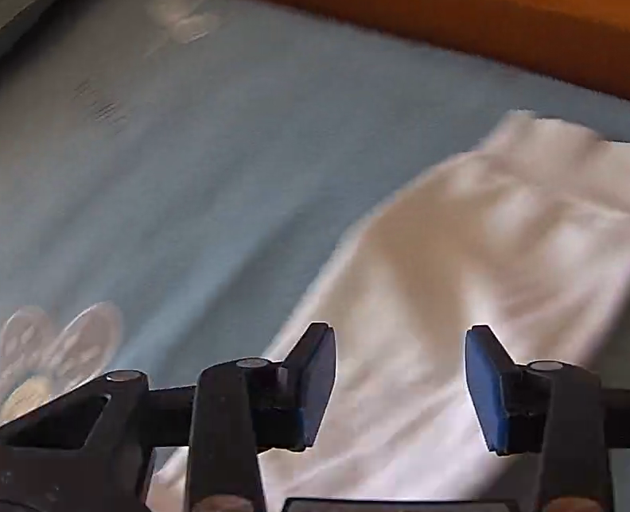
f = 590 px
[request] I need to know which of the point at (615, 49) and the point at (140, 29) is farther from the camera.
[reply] point at (140, 29)
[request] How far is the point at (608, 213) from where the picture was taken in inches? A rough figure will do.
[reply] 8
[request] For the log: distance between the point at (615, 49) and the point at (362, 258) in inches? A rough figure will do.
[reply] 6
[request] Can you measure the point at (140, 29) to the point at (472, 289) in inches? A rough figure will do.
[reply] 16
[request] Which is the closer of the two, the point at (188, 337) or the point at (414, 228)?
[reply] point at (414, 228)
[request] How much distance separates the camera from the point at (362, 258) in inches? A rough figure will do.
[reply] 9
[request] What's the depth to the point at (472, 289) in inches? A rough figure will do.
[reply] 8
